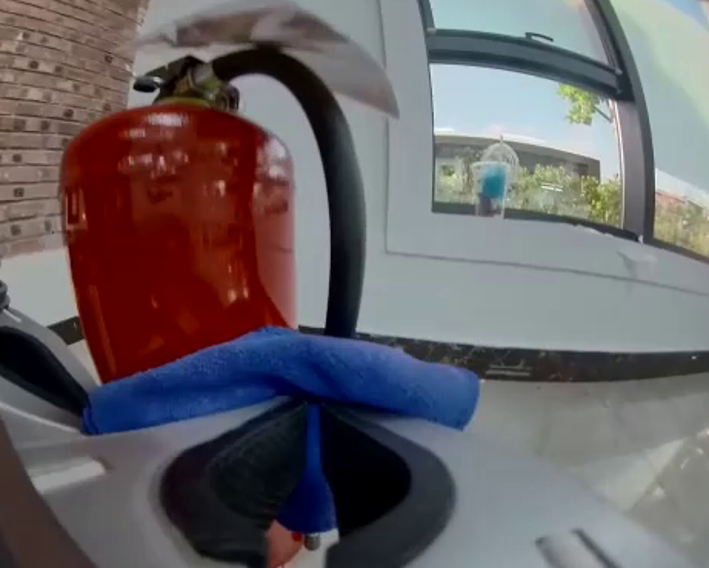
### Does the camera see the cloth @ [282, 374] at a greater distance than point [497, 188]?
No.

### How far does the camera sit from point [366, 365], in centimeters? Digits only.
9

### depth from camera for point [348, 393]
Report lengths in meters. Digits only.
0.09

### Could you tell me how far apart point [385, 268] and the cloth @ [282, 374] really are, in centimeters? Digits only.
46

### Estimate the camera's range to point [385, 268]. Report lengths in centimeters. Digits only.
53

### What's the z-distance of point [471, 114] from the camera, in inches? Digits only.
17

